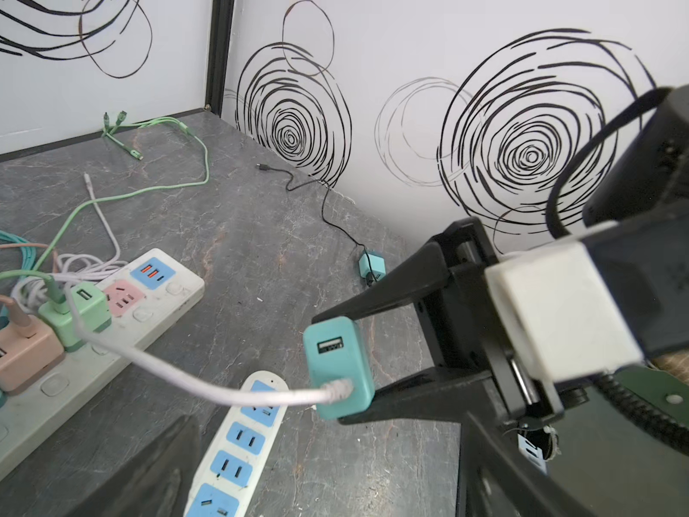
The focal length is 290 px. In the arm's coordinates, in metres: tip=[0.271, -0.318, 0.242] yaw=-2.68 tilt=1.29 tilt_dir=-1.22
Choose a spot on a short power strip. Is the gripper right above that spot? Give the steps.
Short power strip: at (16, 428)
Where the gripper would land: below the image
Gap right in the image ≈ -0.173 m
Gap up in the image ≈ 0.046 m
Image right, in the arm's axes = (cos(yaw), sin(yaw)) = (cos(-2.68), sin(-2.68)) = (-0.895, -0.445)
Image up, in the arm's axes = (-sin(yaw), cos(yaw)) = (0.445, -0.895)
Move = gap right * image right + gap up * image up = -0.173 * (-0.895, -0.445) + 0.046 * (0.445, -0.895) = (0.175, 0.036) m
Goal = tip + move = (0.271, -0.318) + (0.175, 0.036) = (0.446, -0.282) m
Length of the move = sqrt(0.175^2 + 0.036^2) = 0.179 m
Lined up (within 0.02 m)? 0.179 >= 0.02, so no
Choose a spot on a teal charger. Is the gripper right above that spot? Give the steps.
Teal charger: at (332, 340)
Where the gripper would land: below the image
Gap right in the image ≈ 0.008 m
Gap up in the image ≈ 0.042 m
Image right, in the arm's axes = (cos(yaw), sin(yaw)) = (cos(-2.68), sin(-2.68)) = (-0.895, -0.445)
Image up, in the arm's axes = (-sin(yaw), cos(yaw)) = (0.445, -0.895)
Move = gap right * image right + gap up * image up = 0.008 * (-0.895, -0.445) + 0.042 * (0.445, -0.895) = (0.012, -0.041) m
Goal = tip + move = (0.271, -0.318) + (0.012, -0.041) = (0.283, -0.359) m
Length of the move = sqrt(0.012^2 + (-0.041)^2) = 0.043 m
Lined up (within 0.02 m)? 0.043 >= 0.02, so no
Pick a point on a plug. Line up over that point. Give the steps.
Plug: at (13, 359)
Where the gripper would land: below the image
Gap right in the image ≈ -0.179 m
Gap up in the image ≈ 0.073 m
Image right, in the arm's axes = (cos(yaw), sin(yaw)) = (cos(-2.68), sin(-2.68)) = (-0.895, -0.445)
Image up, in the arm's axes = (-sin(yaw), cos(yaw)) = (0.445, -0.895)
Move = gap right * image right + gap up * image up = -0.179 * (-0.895, -0.445) + 0.073 * (0.445, -0.895) = (0.193, 0.014) m
Goal = tip + move = (0.271, -0.318) + (0.193, 0.014) = (0.464, -0.304) m
Length of the move = sqrt(0.193^2 + 0.014^2) = 0.194 m
Already lined up (within 0.02 m)? 0.194 >= 0.02, so no
